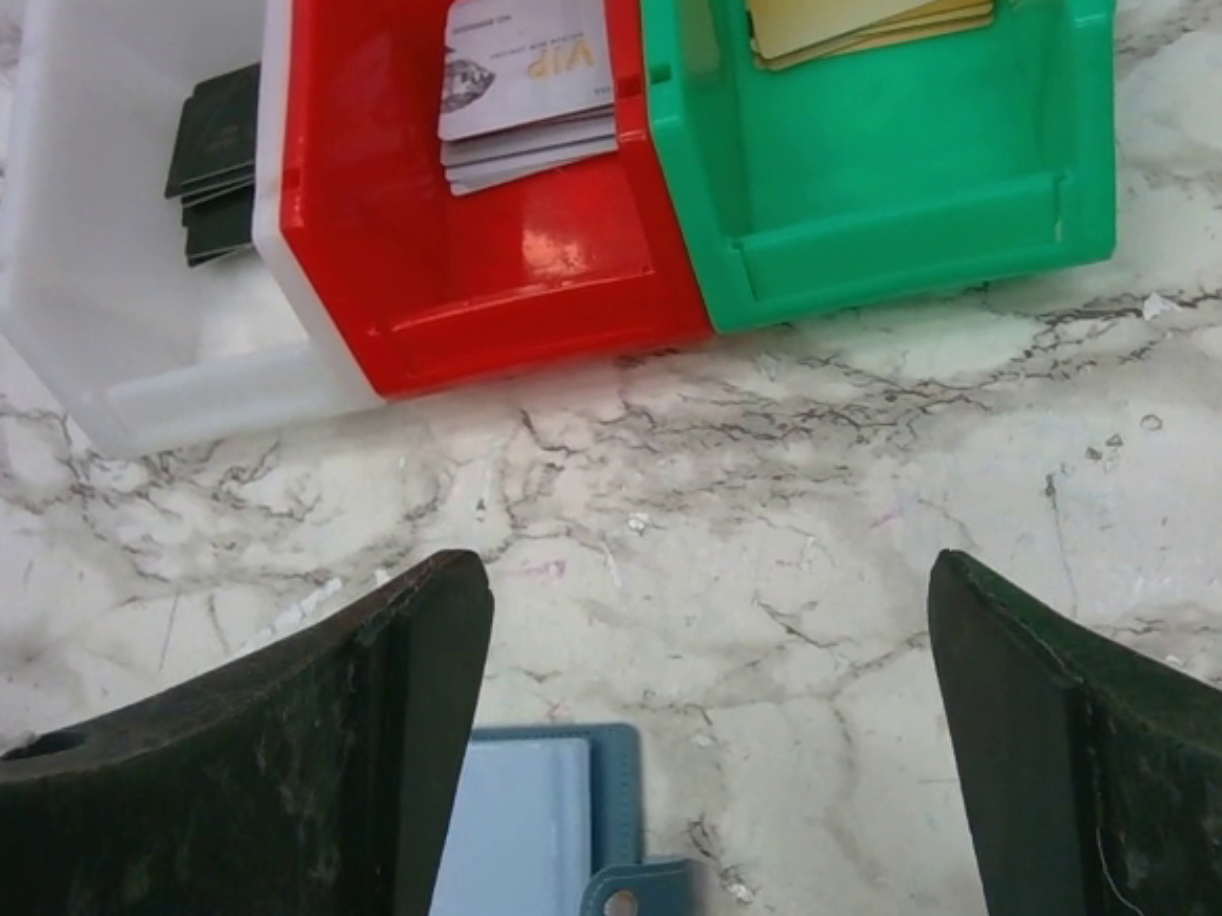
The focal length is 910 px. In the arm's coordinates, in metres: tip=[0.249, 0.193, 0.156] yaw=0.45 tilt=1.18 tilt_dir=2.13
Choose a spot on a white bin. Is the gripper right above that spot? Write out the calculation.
White bin: at (198, 19)
Going straight down, the gripper lands at: (849, 645)
Error right in the picture ≈ -0.239 m
Error up in the picture ≈ 0.246 m
Picture right, in the arm's axes = (cos(yaw), sin(yaw)) = (cos(0.45), sin(0.45)) = (0.900, 0.435)
Picture up, in the arm's axes = (-sin(yaw), cos(yaw)) = (-0.435, 0.900)
Move = error right × picture right + error up × picture up = -0.239 × (0.900, 0.435) + 0.246 × (-0.435, 0.900) = (-0.322, 0.117) m
Goal = tip + move = (0.249, 0.193) + (-0.322, 0.117) = (-0.073, 0.310) m
Length of the move = √((-0.322)² + 0.117²) = 0.343 m
Lined up (within 0.02 m)? 0.343 ≥ 0.02, so no
